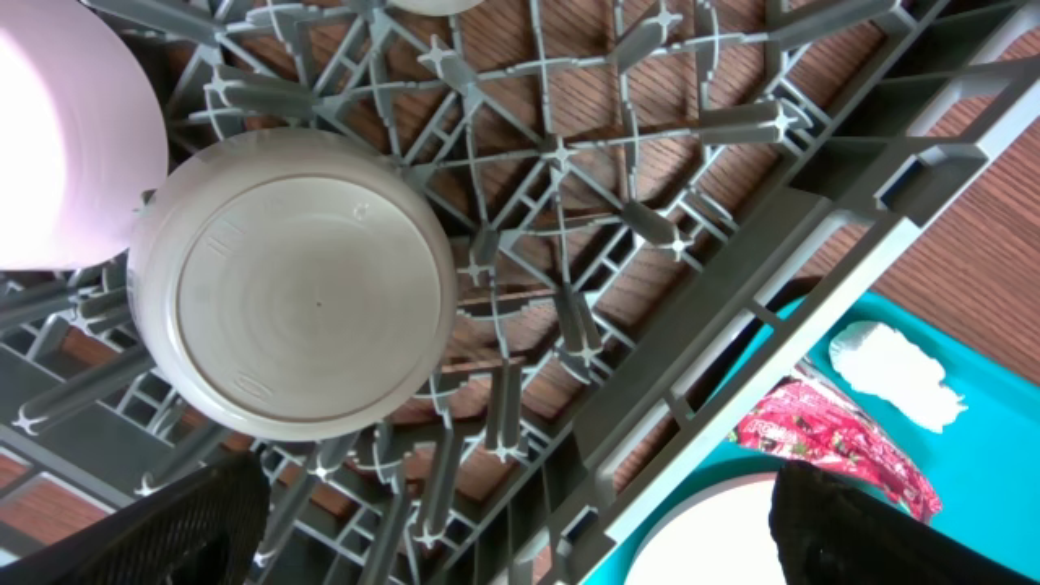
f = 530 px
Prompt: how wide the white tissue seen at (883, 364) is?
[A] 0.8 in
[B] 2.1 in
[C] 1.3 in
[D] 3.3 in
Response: C

